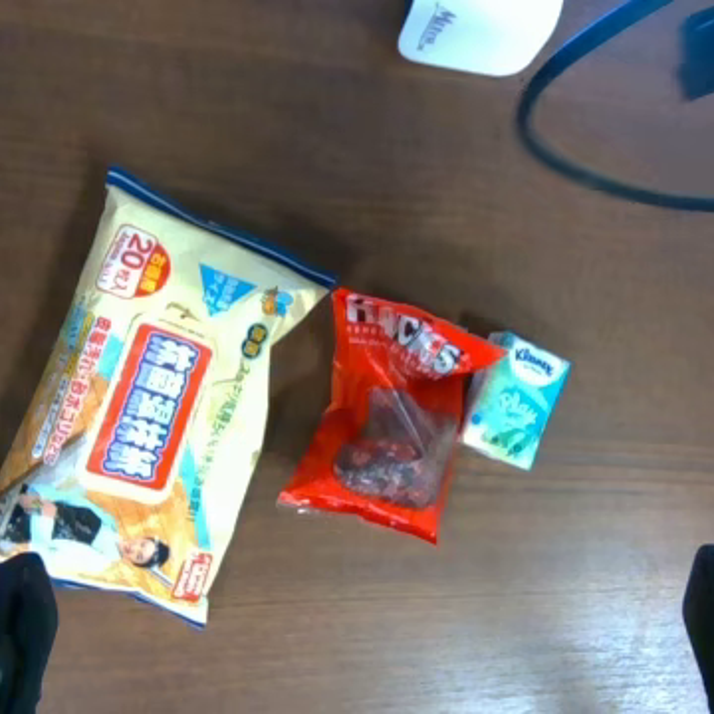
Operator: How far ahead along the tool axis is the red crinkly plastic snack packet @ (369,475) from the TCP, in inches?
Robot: 8.8
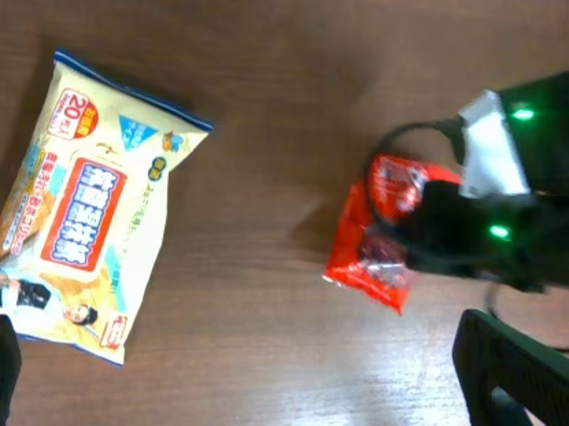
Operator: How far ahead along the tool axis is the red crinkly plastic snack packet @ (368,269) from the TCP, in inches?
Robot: 9.9
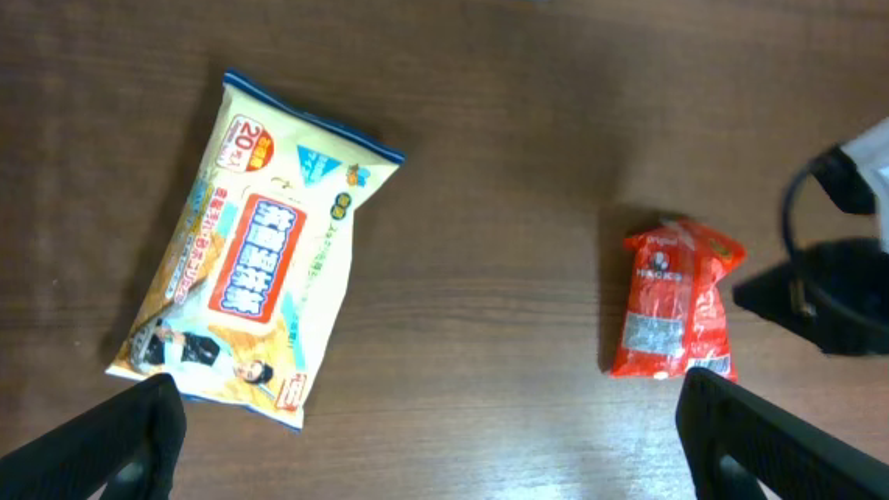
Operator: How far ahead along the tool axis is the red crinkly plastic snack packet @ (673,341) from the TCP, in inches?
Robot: 10.3
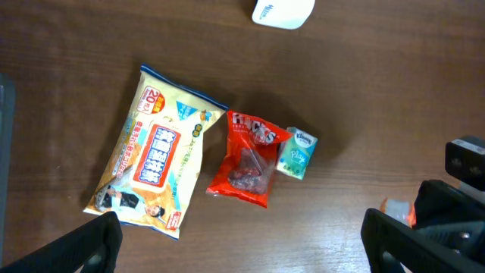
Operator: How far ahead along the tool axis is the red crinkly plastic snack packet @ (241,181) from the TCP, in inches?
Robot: 8.9
